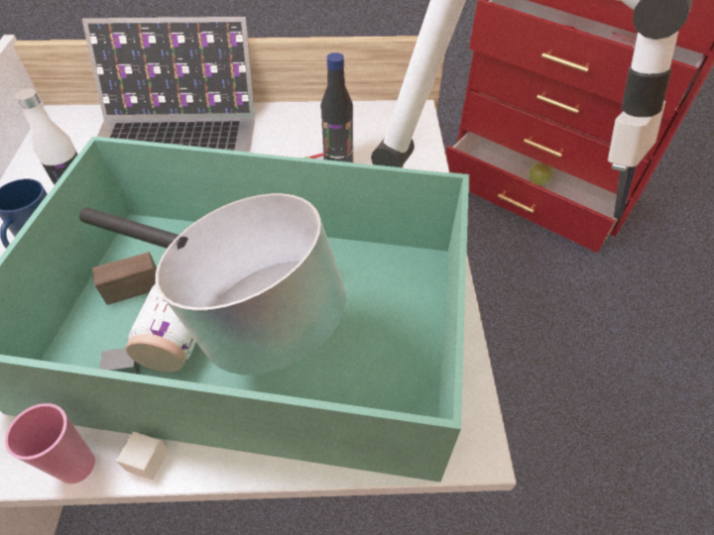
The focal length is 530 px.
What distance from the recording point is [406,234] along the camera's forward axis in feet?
2.986

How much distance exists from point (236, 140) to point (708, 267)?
1.525 m

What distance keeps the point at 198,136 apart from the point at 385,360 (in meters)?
0.640

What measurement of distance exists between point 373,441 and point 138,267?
0.465 meters

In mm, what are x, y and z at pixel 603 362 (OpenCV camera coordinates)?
(688, 264, 1491)

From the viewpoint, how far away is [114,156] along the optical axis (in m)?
0.873

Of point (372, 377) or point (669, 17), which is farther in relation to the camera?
point (372, 377)

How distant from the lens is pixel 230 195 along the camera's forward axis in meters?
0.903

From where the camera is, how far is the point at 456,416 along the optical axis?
56.0 centimetres

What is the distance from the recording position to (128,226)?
691 millimetres

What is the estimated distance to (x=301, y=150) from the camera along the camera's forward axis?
3.627 ft

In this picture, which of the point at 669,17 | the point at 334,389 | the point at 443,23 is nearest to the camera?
the point at 669,17

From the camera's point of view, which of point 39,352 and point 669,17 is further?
point 39,352

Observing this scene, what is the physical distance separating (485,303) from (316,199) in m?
0.894

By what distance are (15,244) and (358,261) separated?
1.636 feet

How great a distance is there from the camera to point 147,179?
90.4 centimetres

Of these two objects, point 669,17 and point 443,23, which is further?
point 443,23

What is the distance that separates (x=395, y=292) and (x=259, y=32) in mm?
2238

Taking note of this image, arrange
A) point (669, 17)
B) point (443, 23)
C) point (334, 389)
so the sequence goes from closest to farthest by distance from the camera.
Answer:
point (669, 17)
point (443, 23)
point (334, 389)

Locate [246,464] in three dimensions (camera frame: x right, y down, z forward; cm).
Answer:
(-14.3, 25.6, 69.7)

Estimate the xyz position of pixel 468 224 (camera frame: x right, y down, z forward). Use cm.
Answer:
(38.2, -14.7, 182.7)

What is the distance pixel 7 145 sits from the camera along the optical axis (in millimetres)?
1068

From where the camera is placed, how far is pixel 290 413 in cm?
58.8
